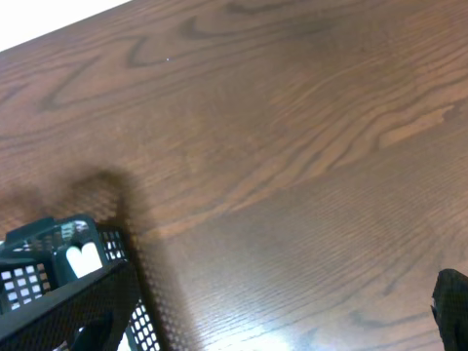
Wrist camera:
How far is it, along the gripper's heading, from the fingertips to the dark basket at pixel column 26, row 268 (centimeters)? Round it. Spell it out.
Twenty-two centimetres
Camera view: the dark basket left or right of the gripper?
Left
